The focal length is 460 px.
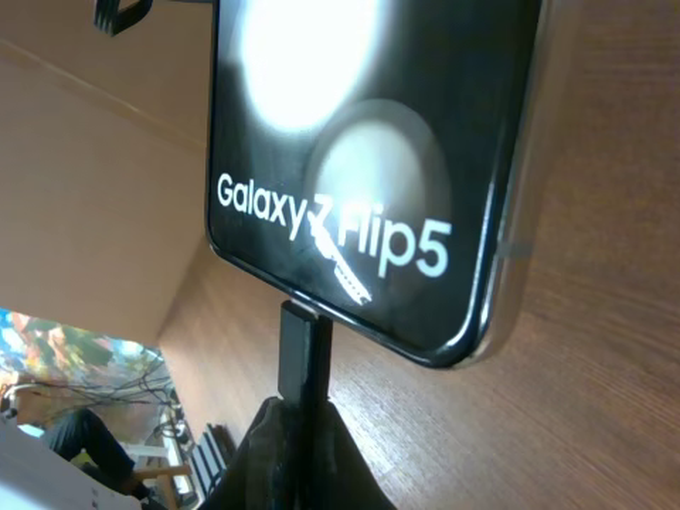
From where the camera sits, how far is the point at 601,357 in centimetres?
29.6

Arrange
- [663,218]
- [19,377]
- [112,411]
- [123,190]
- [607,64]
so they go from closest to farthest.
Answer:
[663,218], [607,64], [123,190], [19,377], [112,411]

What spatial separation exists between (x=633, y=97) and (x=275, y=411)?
0.362 metres

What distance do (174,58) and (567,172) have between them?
2.006 ft

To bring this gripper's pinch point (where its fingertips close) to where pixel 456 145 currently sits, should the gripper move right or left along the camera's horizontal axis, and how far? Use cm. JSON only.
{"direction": "right", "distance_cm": 2.0}

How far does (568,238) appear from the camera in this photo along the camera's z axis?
337 mm

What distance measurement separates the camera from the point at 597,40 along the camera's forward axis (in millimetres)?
374

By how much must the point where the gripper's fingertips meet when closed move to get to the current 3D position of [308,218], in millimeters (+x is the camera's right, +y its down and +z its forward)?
(2, -40, -21)

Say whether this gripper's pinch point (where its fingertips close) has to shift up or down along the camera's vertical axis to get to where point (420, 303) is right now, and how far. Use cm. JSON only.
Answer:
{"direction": "up", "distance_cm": 2.8}

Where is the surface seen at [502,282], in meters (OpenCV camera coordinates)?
(0.018, 0.003, 0.052)

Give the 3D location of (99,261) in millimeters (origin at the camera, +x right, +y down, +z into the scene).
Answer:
(-415, 11, 764)

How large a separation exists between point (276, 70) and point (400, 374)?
36.3 centimetres

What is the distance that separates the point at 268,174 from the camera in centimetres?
8.0

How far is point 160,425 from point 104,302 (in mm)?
1898

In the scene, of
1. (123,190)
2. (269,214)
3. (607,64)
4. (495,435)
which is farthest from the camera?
(123,190)

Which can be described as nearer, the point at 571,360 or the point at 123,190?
the point at 571,360

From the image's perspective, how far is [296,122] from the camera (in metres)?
0.074

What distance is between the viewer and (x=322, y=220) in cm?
7.1

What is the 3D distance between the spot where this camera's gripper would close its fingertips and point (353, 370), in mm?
366

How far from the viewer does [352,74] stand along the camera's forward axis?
6.5 cm

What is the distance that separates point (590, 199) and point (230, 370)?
47.9 centimetres

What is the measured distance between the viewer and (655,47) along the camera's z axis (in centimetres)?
33.7

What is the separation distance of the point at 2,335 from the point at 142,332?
1.519m

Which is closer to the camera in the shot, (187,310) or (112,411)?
(187,310)

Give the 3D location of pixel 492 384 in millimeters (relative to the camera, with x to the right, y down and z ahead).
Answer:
(110, 94, 342)

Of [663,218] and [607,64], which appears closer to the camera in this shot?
[663,218]

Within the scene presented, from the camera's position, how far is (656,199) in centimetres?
30.3
